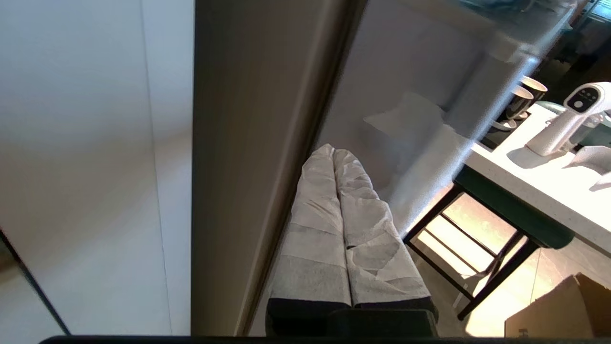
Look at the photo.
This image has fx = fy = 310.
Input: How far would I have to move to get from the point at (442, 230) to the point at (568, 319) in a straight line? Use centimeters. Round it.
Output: ~66 cm
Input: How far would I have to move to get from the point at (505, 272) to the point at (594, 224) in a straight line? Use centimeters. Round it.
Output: ~68 cm
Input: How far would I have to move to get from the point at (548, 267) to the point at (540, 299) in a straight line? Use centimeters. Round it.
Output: ~50 cm
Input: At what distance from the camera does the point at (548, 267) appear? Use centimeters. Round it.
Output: Somewhere near 162 cm.
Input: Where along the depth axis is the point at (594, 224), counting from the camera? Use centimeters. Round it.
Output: Maybe 56 cm.
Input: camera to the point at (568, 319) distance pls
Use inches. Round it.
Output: Close to 42 in.
